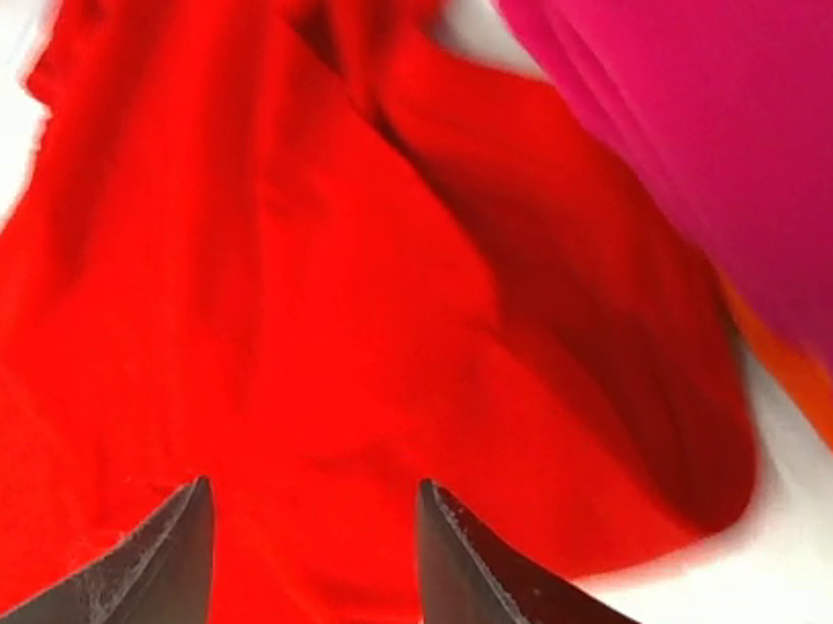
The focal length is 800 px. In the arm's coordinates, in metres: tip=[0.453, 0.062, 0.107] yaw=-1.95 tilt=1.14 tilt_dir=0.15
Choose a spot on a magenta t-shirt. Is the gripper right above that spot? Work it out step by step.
Magenta t-shirt: at (774, 56)
Where the gripper would land: (556, 481)
Offset right in the picture ~ 0.070 m
Offset up in the picture ~ 0.072 m
Picture right, in the arm's axes = (cos(yaw), sin(yaw)) = (cos(-1.95), sin(-1.95)) = (-0.370, -0.929)
Picture up, in the arm's axes = (-sin(yaw), cos(yaw)) = (0.929, -0.370)
Move = offset right * picture right + offset up * picture up = 0.070 * (-0.370, -0.929) + 0.072 * (0.929, -0.370) = (0.041, -0.092) m
Target = tip + move = (0.453, 0.062) + (0.041, -0.092) = (0.494, -0.030) m
Length of the move = sqrt(0.041**2 + (-0.092)**2) = 0.101 m
Lined up (within 0.02 m)? 0.101 >= 0.02, so no
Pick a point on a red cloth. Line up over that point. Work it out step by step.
Red cloth: at (316, 260)
Where the gripper would land: (556, 481)
Offset right in the picture ~ -0.083 m
Offset up in the picture ~ 0.069 m
Picture right, in the arm's axes = (cos(yaw), sin(yaw)) = (cos(-1.95), sin(-1.95)) = (-0.370, -0.929)
Picture up, in the arm's axes = (-sin(yaw), cos(yaw)) = (0.929, -0.370)
Move = offset right * picture right + offset up * picture up = -0.083 * (-0.370, -0.929) + 0.069 * (0.929, -0.370) = (0.095, 0.052) m
Target = tip + move = (0.453, 0.062) + (0.095, 0.052) = (0.548, 0.114) m
Length of the move = sqrt(0.095**2 + 0.052**2) = 0.108 m
Already lined up (within 0.02 m)? 0.108 >= 0.02, so no
